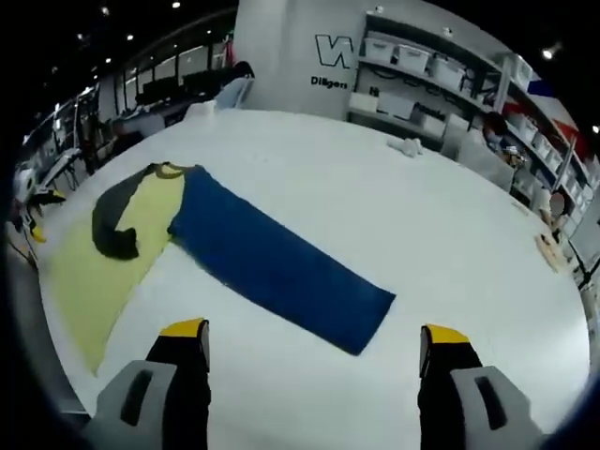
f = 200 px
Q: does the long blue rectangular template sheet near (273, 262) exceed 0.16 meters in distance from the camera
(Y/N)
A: Y
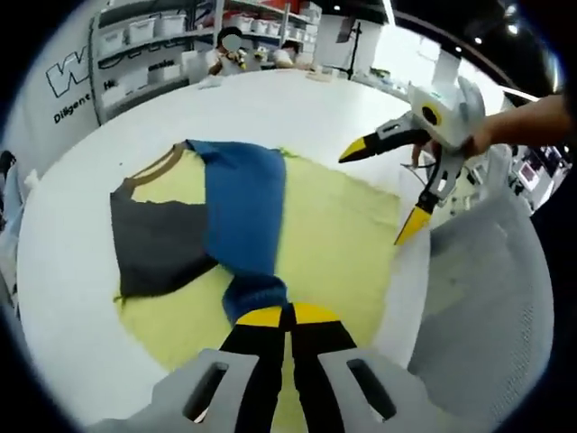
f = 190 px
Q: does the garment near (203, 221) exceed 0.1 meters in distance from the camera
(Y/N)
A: Y
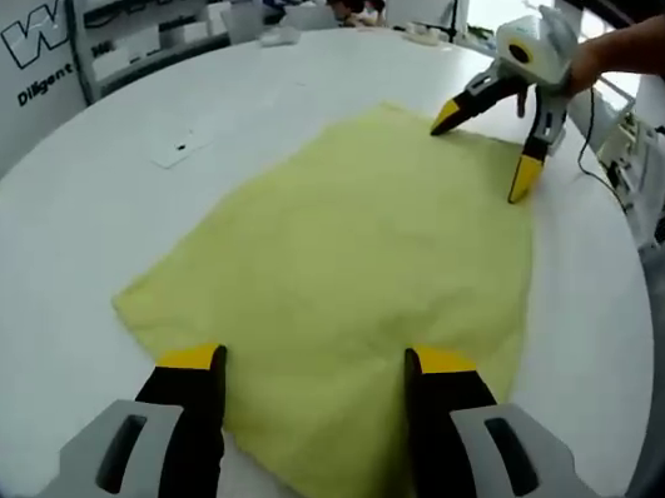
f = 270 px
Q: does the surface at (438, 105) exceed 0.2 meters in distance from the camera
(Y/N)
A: Y
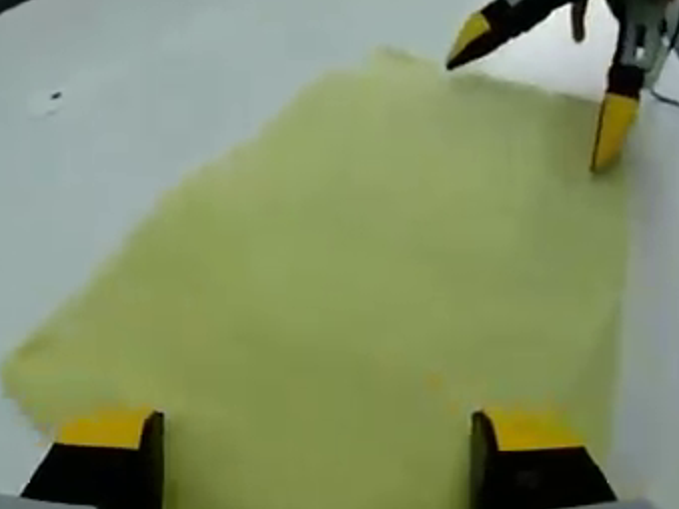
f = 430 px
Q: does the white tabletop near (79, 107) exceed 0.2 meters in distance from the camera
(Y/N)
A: Y
